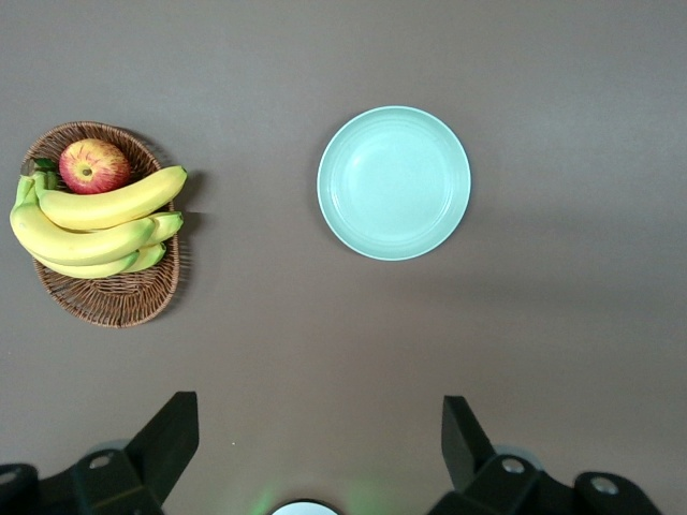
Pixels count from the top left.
The plate at pixel (394, 182): how wide in inches? Number only.
7.9
Find the depth of the plate at pixel (394, 182). Give it in inches. Number only.
22.1
